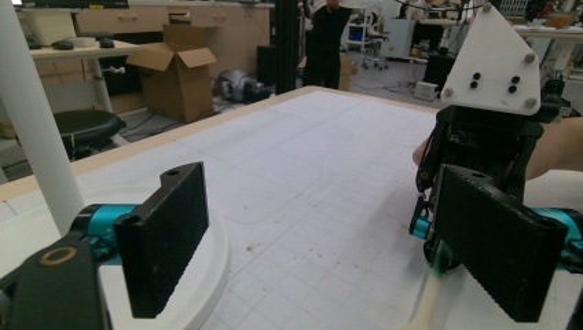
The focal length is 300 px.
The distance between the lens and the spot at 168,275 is 7.6 cm.
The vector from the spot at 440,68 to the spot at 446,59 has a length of 9.0 cm.
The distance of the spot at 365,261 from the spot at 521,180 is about 13.0 cm.
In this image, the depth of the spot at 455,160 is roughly 23.9 cm.
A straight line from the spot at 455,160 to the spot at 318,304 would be 15.5 cm long.
